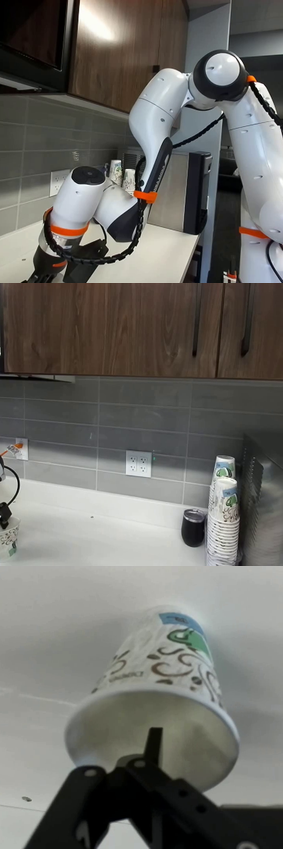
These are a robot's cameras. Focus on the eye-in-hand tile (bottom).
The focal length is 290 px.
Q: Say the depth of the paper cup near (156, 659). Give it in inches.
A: 5.4
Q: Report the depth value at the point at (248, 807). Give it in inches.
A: 3.6
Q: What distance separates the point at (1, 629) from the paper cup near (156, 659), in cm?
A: 15.6
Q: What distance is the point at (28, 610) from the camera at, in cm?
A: 22.1
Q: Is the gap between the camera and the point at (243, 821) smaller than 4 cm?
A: no
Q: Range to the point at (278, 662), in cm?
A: 21.7
